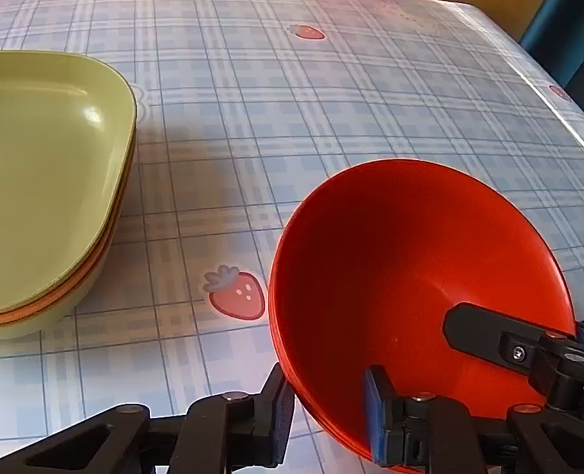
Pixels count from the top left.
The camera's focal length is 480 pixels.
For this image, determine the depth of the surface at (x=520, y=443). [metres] Approx. 0.078 m
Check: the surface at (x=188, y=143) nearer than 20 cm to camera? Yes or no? No
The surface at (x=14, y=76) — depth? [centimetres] Approx. 20.9 cm
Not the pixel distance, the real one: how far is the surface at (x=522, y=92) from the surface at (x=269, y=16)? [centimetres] Approx. 23.6 cm
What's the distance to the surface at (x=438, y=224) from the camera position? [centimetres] Approx. 19.2 cm
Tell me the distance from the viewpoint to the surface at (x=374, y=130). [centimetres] Approx. 29.4 cm
